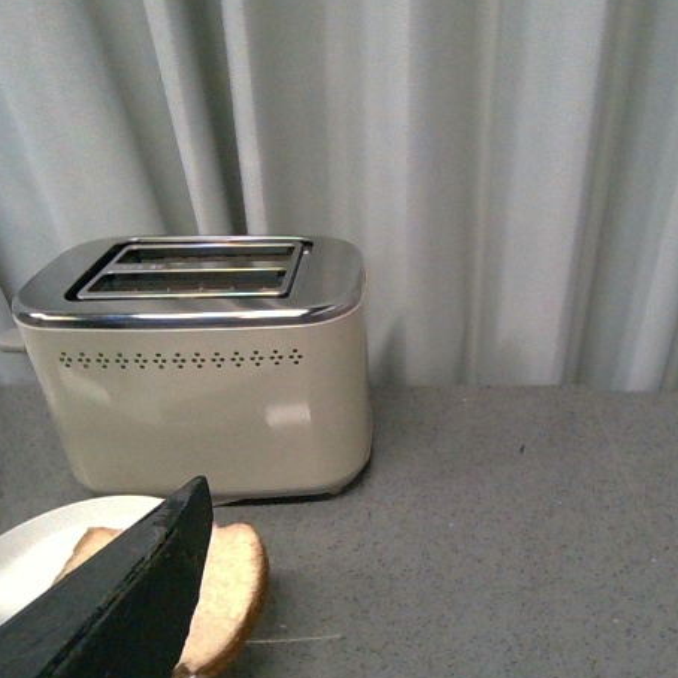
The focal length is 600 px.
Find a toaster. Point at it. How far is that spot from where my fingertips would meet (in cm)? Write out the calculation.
Where the fingertips would meet: at (441, 493), depth ≈ 10.0 cm
Toaster: at (206, 356), depth ≈ 40.6 cm
Forward = object depth - fingertip depth = 40.6 - 10.0 = 30.6 cm
Right of the fingertips ≈ -13.7 cm
Down from the fingertips ≈ -2.5 cm
Total distance = sqrt(forward^2 + right^2 + down^2) = sqrt(30.6^2 + (-13.7)^2 + (-2.5)^2) = 33.6 cm
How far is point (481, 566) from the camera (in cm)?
43.2
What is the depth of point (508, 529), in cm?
46.3
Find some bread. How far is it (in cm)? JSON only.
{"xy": [236, 562], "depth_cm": 34.3}
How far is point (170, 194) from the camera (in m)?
0.570
